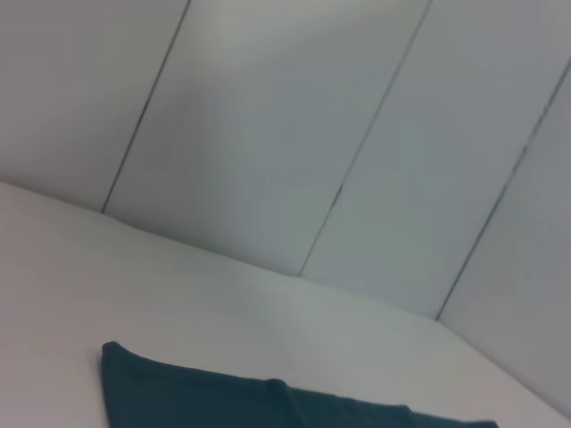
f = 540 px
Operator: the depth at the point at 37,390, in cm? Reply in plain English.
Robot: From where the picture was taken, the point at 37,390 is about 40.9 centimeters away.
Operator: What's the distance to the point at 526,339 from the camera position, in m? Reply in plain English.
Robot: In camera coordinates, the point at 526,339 has a depth of 1.090 meters.
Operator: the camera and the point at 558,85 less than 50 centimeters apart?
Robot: no
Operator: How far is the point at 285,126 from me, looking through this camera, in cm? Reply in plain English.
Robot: Measured from the camera, the point at 285,126 is 98.5 centimeters away.
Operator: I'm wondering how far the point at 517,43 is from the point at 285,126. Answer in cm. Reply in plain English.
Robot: The distance separating the point at 285,126 and the point at 517,43 is roughly 52.5 centimeters.
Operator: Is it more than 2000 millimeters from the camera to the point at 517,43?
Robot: no
